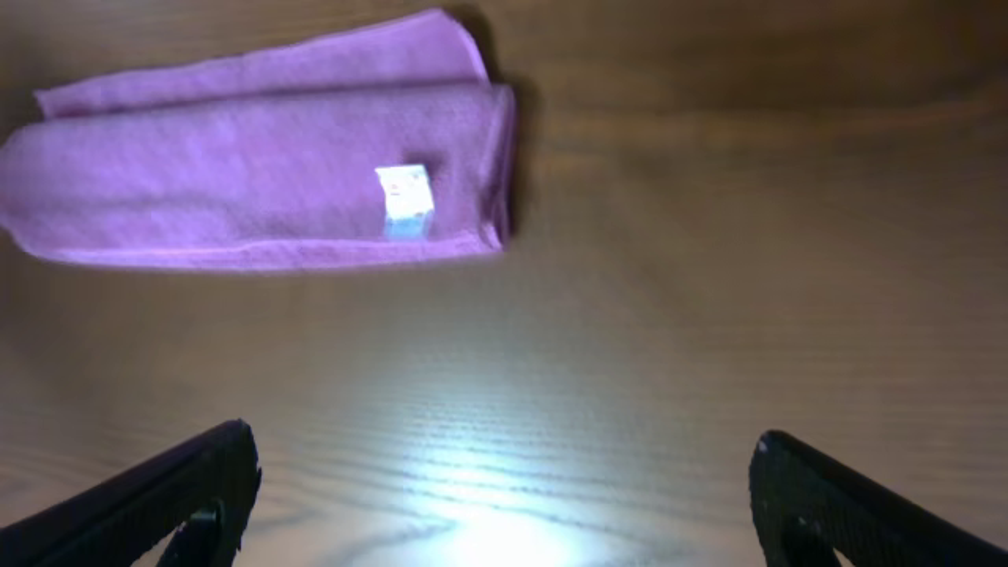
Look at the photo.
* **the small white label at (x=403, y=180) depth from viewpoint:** 9.0 inches
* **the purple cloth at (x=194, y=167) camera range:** 10.6 inches
